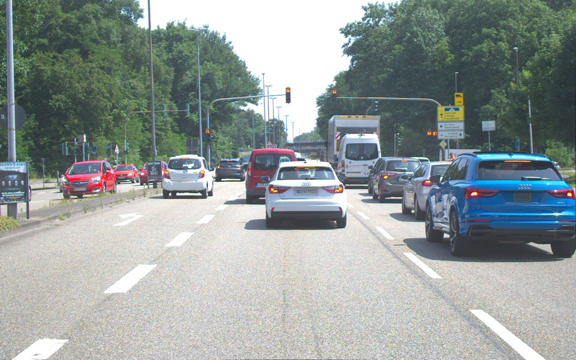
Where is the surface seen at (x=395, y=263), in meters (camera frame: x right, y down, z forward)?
(1.59, 1.25, 14.94)

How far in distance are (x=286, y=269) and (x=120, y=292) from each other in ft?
9.71

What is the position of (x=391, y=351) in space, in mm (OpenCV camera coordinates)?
(845, 1394, 8262)

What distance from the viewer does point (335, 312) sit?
1027 centimetres

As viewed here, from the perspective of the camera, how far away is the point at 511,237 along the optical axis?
14.7 meters

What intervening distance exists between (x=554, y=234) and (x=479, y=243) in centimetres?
114

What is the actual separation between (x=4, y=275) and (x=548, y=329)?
23.7ft

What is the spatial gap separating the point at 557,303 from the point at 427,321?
75.4 inches

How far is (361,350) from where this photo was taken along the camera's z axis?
8.28 metres

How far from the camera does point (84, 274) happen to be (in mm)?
13352

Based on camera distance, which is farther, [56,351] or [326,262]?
[326,262]

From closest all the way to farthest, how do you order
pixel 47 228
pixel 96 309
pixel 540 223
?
pixel 96 309, pixel 540 223, pixel 47 228

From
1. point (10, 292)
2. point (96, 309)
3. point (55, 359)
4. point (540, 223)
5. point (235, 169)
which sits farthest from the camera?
point (235, 169)

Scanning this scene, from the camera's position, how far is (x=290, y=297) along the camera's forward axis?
36.9ft

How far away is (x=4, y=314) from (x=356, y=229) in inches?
484

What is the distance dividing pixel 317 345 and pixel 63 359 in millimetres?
2084

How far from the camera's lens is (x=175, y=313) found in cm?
1022

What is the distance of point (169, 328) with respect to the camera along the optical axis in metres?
9.27

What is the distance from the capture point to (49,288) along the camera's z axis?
1202cm

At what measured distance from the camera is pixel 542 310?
10.4 meters

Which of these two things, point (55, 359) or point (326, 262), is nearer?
point (55, 359)

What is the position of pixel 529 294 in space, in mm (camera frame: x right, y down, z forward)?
(2747, 1329, 11620)

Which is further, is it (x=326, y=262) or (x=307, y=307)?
(x=326, y=262)
